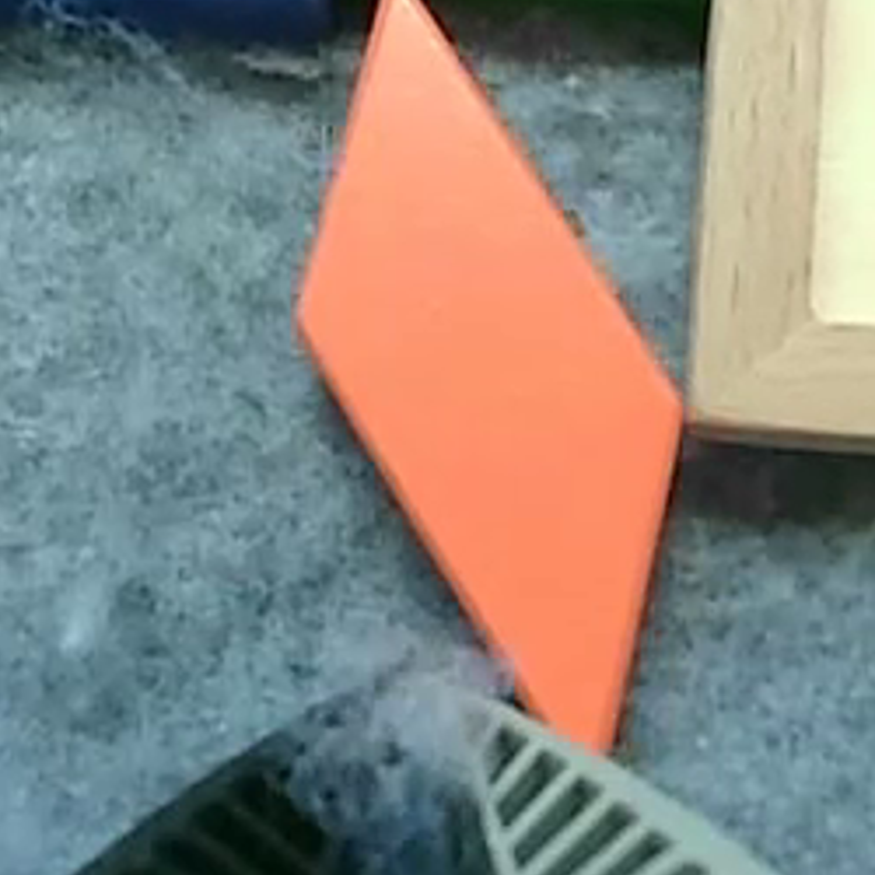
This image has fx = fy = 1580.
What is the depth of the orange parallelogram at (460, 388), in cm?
13.4
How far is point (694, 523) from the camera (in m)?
0.14
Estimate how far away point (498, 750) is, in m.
0.12
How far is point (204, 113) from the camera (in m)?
0.15
